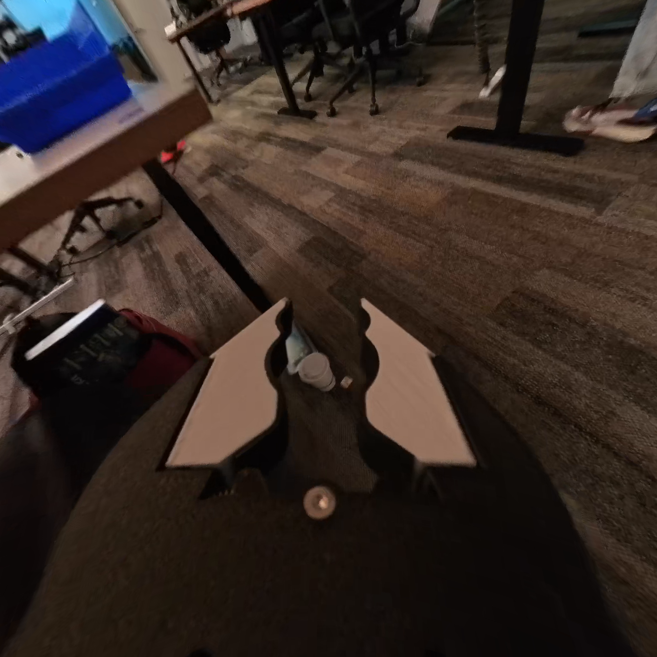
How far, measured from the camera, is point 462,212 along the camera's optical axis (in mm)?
1070

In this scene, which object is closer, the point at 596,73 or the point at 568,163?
the point at 568,163

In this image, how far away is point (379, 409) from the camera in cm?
7.6

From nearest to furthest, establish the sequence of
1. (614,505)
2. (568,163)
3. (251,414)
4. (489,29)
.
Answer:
(251,414) → (614,505) → (568,163) → (489,29)

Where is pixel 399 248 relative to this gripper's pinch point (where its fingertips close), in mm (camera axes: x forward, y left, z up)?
(916, -277, 295)

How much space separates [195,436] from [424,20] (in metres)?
3.26

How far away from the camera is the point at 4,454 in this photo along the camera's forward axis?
0.29 metres

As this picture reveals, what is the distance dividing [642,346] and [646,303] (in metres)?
0.13

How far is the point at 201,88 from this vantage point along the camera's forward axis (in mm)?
3743

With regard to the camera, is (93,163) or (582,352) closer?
(93,163)

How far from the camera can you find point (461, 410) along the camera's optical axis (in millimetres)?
76

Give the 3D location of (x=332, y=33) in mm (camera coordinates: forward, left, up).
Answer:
(1648, -26, 1765)

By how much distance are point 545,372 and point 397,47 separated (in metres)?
3.03

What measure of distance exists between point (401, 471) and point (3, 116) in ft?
2.09

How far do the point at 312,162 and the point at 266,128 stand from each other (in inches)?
41.07

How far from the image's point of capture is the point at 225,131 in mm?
2747

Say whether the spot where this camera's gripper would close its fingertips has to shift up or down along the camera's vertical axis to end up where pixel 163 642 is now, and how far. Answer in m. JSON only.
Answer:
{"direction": "down", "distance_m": 0.057}

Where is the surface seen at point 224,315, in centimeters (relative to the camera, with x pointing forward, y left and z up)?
(118.3, 44.6, 5.5)

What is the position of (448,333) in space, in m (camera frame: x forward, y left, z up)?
(0.810, -0.353, -0.016)

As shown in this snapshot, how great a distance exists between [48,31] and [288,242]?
6845mm

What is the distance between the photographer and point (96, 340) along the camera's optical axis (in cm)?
72.4

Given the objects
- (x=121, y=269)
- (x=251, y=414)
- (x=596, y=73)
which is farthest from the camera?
(x=121, y=269)

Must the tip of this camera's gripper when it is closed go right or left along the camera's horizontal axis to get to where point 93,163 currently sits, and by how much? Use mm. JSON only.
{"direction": "left", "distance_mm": 237}

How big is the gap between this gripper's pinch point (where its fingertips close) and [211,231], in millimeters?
597

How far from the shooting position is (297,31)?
2.08 metres

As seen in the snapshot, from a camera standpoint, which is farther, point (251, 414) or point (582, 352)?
point (582, 352)

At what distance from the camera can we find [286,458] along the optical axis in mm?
769
